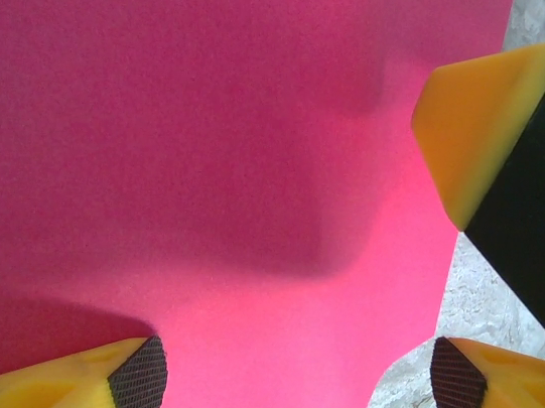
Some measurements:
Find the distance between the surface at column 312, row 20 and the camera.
9.2 centimeters
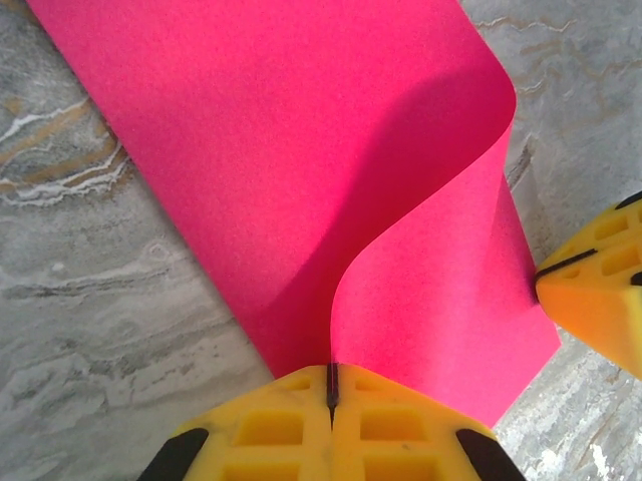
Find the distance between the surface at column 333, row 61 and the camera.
9.4 centimeters
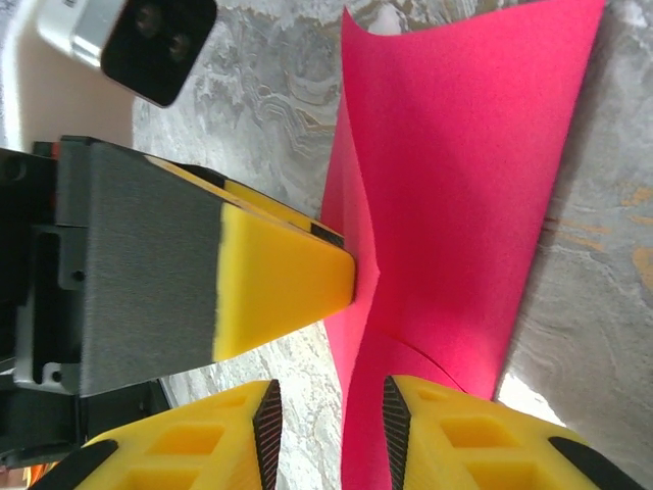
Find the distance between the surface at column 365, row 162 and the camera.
14.1 centimeters
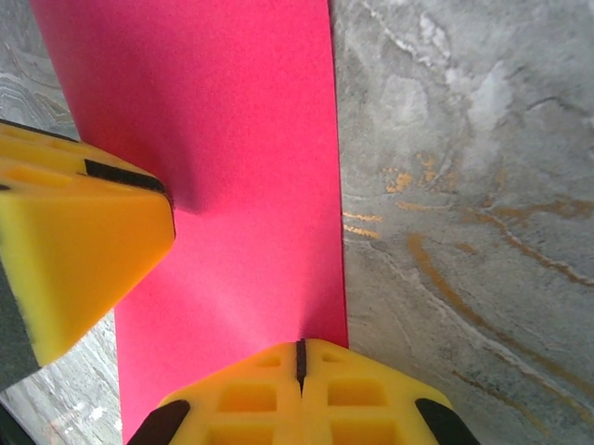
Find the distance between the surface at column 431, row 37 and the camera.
5.9 centimeters
